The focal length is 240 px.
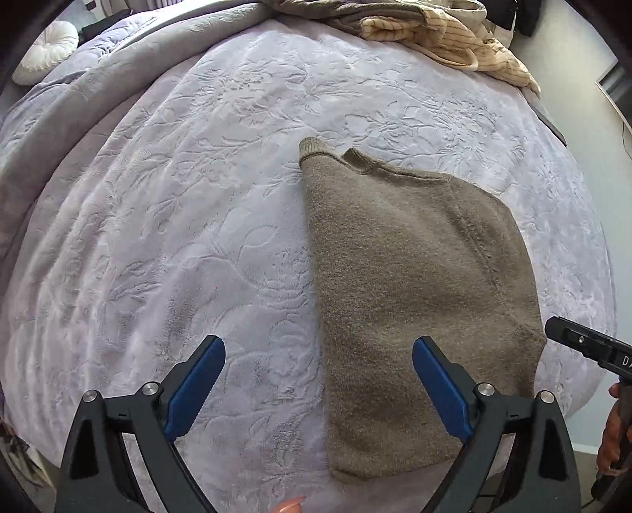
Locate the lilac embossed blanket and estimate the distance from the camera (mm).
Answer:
(178, 217), 203 mm

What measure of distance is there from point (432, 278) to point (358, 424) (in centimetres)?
11.8

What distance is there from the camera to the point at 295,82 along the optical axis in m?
0.257

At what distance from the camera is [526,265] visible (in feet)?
0.595

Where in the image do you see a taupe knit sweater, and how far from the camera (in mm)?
[415,257], 171 mm

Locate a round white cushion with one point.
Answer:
(47, 49)

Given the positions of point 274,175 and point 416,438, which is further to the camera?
point 274,175

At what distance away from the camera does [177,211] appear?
204mm

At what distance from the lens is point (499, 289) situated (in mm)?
172

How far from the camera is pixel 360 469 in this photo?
0.132m

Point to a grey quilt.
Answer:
(59, 118)

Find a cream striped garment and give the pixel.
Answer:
[446, 43]

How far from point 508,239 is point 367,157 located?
0.167 meters

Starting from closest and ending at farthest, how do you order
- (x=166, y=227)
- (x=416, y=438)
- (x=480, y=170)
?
(x=416, y=438), (x=166, y=227), (x=480, y=170)

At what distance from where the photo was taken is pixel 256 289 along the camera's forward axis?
19.4cm

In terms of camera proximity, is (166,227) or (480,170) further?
(480,170)

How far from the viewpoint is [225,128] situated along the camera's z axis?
0.232 metres

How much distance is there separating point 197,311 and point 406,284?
165 mm

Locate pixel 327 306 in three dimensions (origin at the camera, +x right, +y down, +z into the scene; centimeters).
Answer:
(0.7, 2.4, 16.1)

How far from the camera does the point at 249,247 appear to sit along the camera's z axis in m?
0.203

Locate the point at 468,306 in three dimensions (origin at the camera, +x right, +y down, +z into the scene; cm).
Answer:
(12.0, 3.0, 16.6)

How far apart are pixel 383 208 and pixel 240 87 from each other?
0.256 meters
